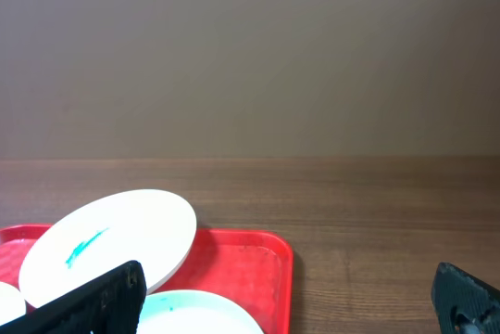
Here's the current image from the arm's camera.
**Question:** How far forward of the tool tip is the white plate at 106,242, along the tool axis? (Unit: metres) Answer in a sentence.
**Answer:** The remaining forward travel before the fingers are even with the white plate at 106,242 is 0.227 metres.

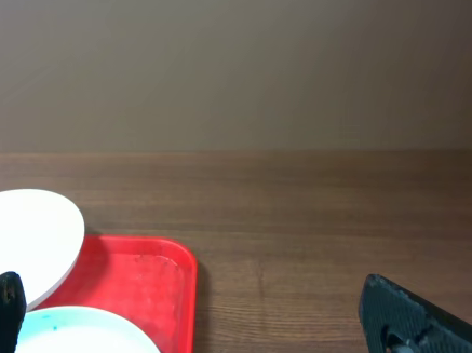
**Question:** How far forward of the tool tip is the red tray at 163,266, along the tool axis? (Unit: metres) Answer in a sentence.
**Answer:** The remaining forward travel before the fingers are even with the red tray at 163,266 is 0.216 metres.

